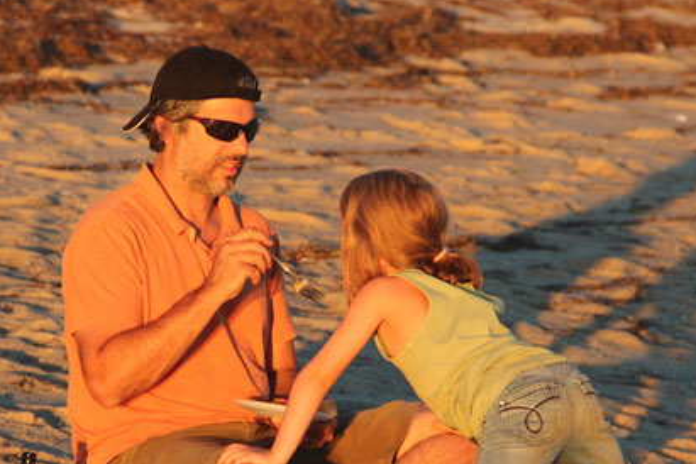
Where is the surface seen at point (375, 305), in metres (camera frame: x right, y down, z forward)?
(0.07, 0.20, 8.31)

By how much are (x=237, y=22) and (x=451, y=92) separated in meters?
1.99

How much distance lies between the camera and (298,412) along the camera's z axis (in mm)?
8203

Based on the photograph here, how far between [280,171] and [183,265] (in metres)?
9.09

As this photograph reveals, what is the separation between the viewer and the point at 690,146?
20.9 meters

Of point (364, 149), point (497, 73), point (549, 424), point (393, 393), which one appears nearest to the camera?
point (549, 424)

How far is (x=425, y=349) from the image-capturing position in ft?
27.6

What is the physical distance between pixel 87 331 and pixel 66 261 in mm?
295

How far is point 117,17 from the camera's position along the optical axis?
23.0 meters

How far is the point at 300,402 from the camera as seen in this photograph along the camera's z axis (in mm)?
8180

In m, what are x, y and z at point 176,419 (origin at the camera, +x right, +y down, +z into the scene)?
(-0.51, 0.56, 9.19)

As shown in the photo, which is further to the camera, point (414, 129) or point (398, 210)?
point (414, 129)

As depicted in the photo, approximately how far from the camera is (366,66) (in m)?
23.2

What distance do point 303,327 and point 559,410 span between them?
604cm

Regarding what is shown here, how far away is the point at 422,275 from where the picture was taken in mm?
8466

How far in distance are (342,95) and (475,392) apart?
13607mm

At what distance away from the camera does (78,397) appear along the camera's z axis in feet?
30.6

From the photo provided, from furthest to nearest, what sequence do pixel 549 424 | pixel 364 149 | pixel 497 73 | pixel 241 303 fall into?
pixel 497 73
pixel 364 149
pixel 241 303
pixel 549 424

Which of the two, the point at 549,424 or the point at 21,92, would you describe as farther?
the point at 21,92

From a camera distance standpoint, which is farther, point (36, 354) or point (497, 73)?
point (497, 73)

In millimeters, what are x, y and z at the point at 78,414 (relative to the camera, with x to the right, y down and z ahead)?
(-819, 554, 9382)

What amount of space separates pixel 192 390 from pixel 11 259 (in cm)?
588

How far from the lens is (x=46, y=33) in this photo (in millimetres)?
21818
